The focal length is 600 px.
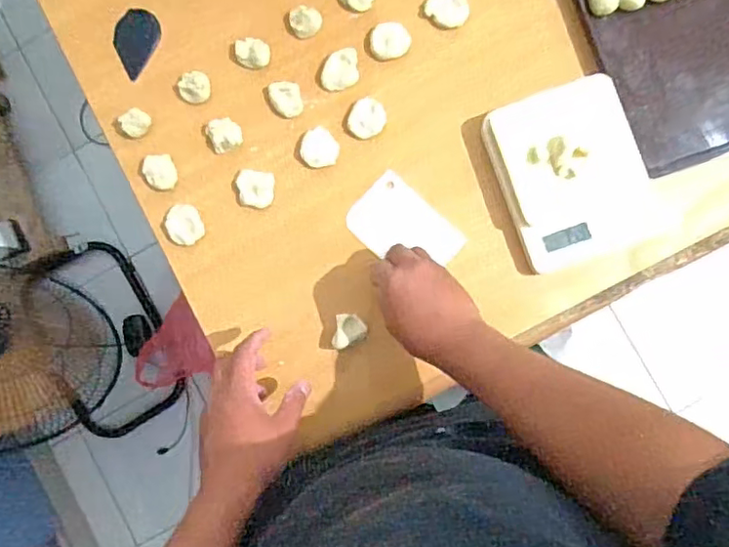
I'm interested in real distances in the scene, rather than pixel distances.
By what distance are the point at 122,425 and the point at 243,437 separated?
3.307 feet

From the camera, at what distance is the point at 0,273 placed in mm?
1304

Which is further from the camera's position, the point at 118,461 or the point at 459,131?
the point at 118,461

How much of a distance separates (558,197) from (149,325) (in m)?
1.07

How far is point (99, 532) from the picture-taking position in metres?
1.35

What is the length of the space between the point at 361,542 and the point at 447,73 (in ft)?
1.62

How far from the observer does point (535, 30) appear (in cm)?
64.0

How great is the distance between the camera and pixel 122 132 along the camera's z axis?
2.116ft

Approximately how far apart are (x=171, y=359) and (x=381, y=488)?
1125 millimetres

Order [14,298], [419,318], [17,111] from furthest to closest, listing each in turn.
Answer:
1. [17,111]
2. [14,298]
3. [419,318]

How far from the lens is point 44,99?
1.52m

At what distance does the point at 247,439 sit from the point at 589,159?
1.373 ft

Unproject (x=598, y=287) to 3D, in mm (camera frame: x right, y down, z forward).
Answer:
(242, 15, 633)

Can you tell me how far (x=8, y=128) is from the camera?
1501 millimetres

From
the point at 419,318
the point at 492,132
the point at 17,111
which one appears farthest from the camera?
the point at 17,111

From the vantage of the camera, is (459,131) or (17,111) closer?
(459,131)

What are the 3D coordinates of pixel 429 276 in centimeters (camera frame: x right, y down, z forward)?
(5.8, 0.3, 53.4)

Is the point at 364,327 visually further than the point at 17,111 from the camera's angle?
No

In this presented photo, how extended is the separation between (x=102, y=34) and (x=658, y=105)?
2.021 ft

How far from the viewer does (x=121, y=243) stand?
4.856ft

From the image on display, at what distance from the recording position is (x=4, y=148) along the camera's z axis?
1490 millimetres

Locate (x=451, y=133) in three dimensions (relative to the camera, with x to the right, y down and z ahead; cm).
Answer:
(9.2, -15.0, 64.3)

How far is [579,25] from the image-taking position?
641 mm
